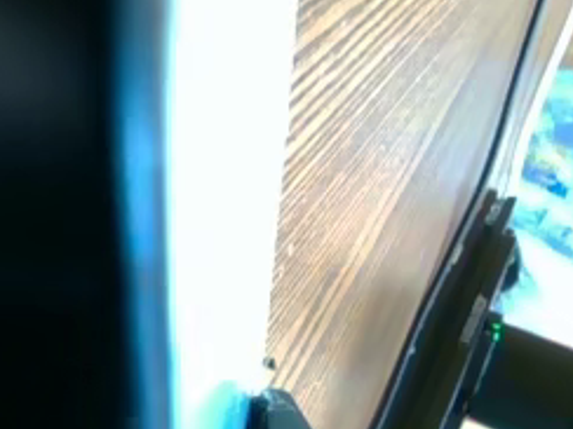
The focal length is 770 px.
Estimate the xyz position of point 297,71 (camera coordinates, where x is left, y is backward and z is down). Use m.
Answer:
(-0.001, -0.121, -0.023)

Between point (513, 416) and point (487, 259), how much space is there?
0.10 metres

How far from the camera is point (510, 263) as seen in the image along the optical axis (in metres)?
0.54

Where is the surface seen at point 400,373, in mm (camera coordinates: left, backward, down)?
(-56, -420, 82)

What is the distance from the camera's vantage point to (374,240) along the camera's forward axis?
0.769 feet

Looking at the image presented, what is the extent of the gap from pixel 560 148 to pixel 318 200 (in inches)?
36.87

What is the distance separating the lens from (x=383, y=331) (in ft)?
1.07

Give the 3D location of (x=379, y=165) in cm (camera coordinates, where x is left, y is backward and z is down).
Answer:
(-2.3, -20.4, -1.3)

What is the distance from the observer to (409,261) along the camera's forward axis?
1.060 feet

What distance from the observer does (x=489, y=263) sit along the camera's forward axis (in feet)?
1.66

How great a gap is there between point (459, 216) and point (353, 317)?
0.703 feet

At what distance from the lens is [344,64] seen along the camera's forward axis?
144 mm

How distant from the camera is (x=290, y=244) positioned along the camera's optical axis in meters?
0.15

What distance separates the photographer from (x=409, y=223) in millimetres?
288

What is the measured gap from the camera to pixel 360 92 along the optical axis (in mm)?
162
